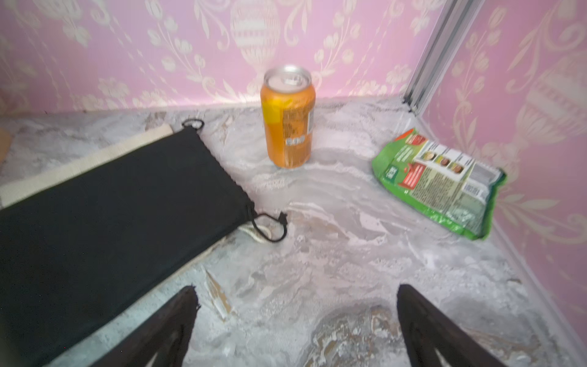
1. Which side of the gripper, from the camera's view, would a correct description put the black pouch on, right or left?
left
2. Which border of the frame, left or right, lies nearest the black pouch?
left
